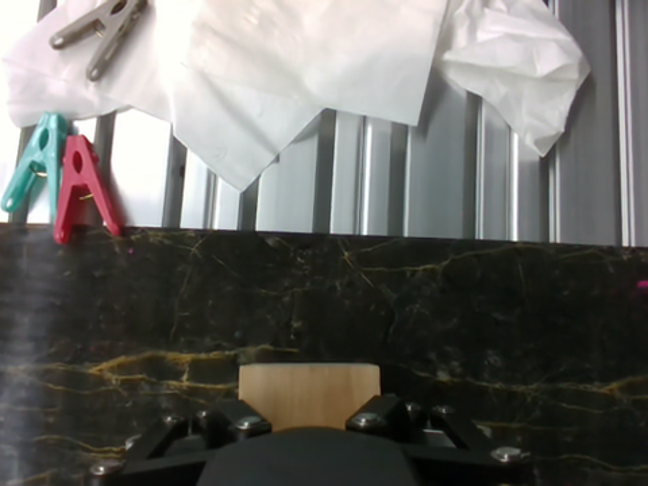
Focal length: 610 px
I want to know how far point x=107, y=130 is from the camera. approx. 12.9 inches
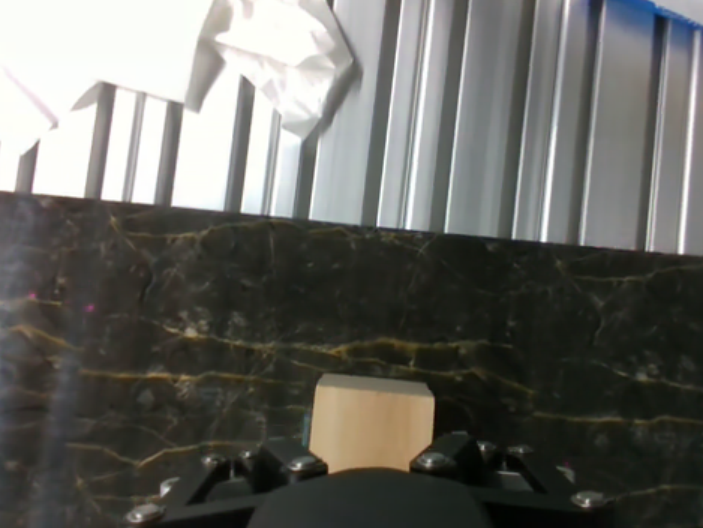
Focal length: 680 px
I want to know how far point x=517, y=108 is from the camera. approx. 15.5 inches
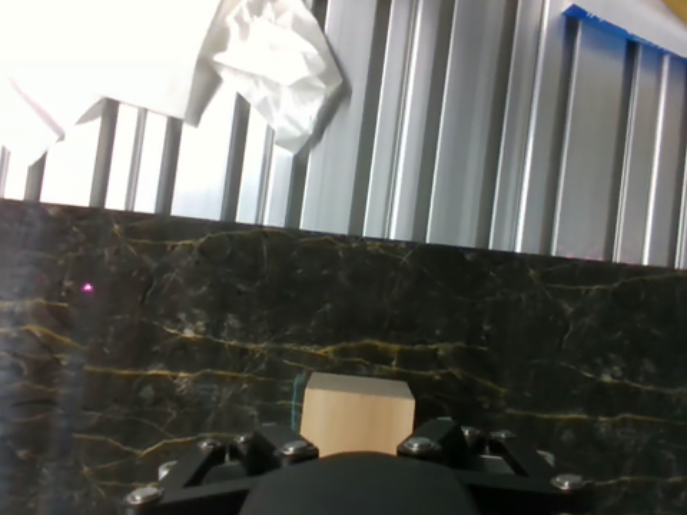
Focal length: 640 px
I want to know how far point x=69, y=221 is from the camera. approx. 15.9 inches
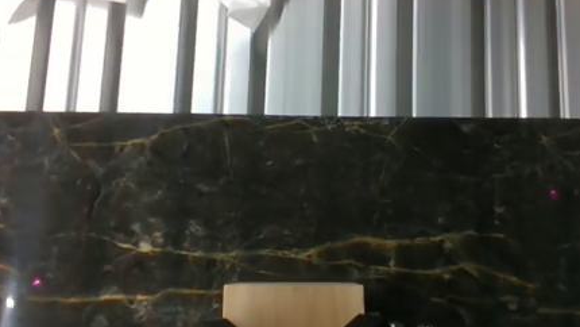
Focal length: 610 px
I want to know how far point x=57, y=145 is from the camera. approx. 12.9 inches
